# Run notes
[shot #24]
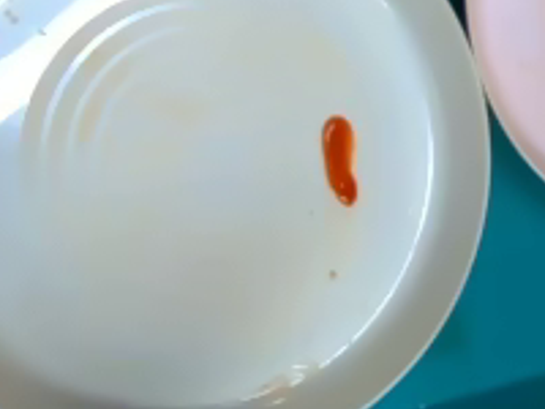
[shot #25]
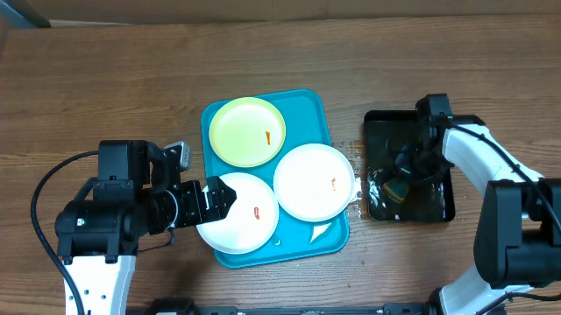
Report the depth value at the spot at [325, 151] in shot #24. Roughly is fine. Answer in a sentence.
The z-distance from the camera to the spot at [325, 151] in shot #24 is 12 inches.
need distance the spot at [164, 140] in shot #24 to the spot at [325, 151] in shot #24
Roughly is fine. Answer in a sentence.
Between the spot at [164, 140] in shot #24 and the spot at [325, 151] in shot #24, the distance is 2 inches.
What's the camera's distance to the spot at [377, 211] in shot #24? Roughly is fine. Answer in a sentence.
The spot at [377, 211] in shot #24 has a depth from the camera of 12 inches.
